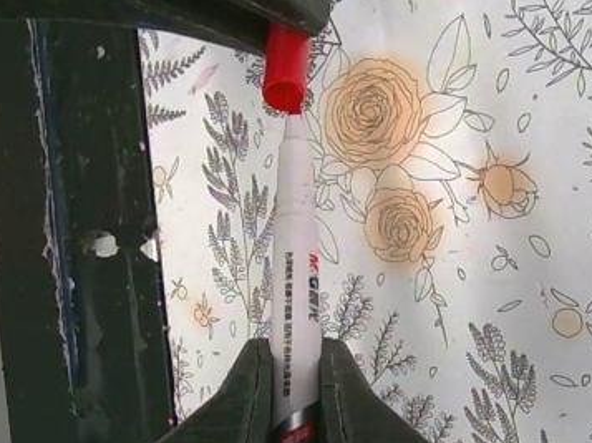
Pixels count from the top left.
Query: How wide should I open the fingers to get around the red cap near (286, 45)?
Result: 1.1 cm
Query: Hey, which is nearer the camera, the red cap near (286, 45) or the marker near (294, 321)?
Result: the marker
